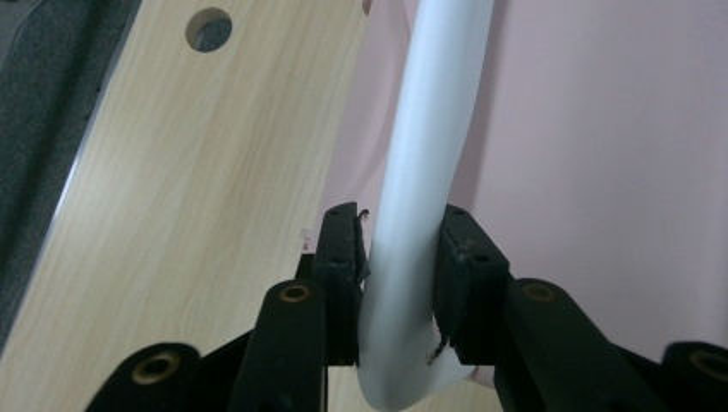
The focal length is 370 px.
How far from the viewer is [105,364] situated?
1.077 ft

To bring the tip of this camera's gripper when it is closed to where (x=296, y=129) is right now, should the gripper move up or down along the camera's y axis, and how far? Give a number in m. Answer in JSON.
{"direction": "up", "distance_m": 0.078}

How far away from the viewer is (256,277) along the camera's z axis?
1.064 ft

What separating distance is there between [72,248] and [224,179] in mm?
160

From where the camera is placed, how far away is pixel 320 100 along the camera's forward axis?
1.131 feet

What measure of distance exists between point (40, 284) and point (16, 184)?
1060mm

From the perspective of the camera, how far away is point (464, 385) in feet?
0.956

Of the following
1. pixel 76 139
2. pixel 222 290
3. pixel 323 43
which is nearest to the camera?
pixel 222 290

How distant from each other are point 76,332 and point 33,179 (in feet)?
3.508

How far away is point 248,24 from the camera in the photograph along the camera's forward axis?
1.202ft

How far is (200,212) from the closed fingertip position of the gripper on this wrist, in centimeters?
27.7

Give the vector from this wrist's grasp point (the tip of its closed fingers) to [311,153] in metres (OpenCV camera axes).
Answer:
(-0.057, -0.055, 0.223)

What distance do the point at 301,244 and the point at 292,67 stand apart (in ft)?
0.550

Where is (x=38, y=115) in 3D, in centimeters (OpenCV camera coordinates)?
(-99.5, -27.7, 113.1)

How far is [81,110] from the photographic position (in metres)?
1.121

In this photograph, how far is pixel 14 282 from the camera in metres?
1.054

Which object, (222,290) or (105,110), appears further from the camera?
(105,110)

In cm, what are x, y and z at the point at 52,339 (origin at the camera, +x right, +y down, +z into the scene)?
(-28.5, 12.1, 33.8)

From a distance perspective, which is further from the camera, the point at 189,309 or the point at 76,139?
the point at 76,139

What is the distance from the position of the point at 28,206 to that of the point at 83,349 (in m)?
1.061

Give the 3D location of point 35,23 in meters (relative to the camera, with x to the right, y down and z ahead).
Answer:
(-1.050, -0.585, 1.184)

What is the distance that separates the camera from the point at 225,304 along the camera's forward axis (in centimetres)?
32.4

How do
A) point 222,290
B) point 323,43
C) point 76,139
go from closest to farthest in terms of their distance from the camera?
1. point 222,290
2. point 323,43
3. point 76,139

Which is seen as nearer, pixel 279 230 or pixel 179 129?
pixel 279 230

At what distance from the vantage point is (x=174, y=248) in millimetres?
337

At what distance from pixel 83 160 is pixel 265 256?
211 mm
